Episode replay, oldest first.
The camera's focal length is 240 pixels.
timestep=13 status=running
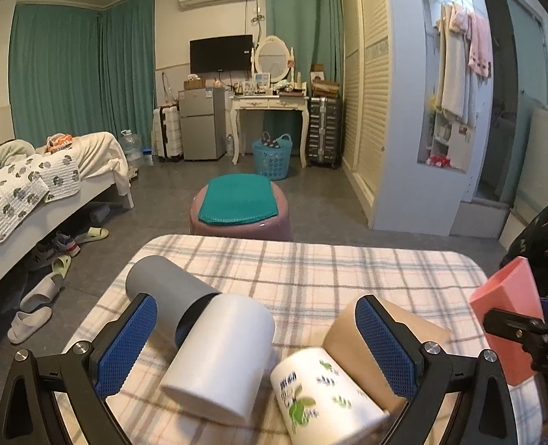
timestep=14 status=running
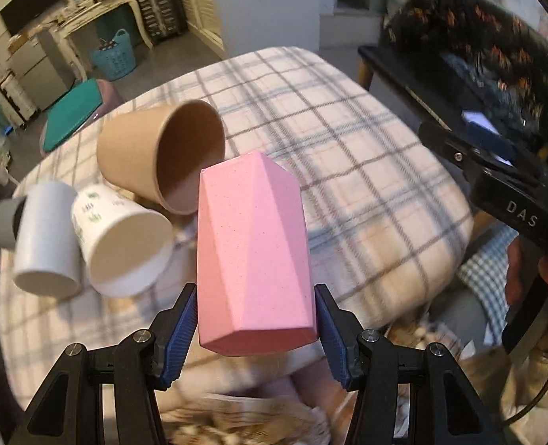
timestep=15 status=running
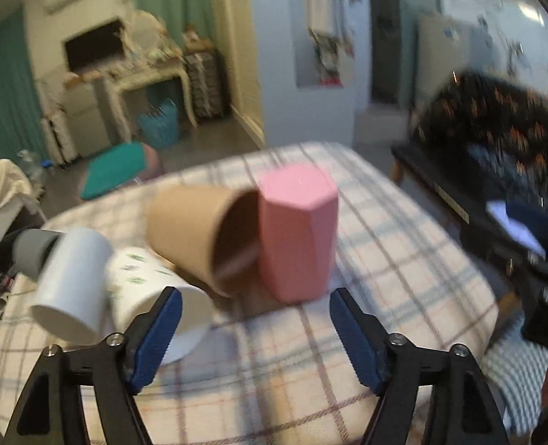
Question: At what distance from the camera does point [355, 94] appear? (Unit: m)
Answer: 1.322

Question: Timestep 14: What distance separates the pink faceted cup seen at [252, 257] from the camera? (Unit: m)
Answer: 0.093

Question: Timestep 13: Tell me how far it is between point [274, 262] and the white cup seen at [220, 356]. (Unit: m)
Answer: 0.198

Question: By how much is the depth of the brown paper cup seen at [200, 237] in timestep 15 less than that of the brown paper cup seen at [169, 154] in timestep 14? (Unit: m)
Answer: 0.066

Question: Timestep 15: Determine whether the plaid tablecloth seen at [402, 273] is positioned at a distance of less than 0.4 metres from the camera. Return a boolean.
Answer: true

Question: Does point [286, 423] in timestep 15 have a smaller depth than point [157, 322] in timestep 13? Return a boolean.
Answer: true

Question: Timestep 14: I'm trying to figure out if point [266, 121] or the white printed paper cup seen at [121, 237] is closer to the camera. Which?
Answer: white printed paper cup seen at [121, 237]

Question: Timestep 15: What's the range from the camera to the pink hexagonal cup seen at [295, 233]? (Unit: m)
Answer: 0.151

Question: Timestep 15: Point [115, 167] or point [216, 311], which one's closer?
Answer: point [216, 311]

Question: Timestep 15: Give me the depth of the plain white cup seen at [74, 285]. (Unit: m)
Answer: 0.140

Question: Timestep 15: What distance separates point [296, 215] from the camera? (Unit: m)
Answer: 0.142

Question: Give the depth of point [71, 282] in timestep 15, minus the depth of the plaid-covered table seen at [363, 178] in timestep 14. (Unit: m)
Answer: -0.066

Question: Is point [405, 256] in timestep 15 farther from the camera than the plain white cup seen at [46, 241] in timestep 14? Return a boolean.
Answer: true

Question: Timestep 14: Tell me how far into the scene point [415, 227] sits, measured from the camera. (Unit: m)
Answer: 0.182

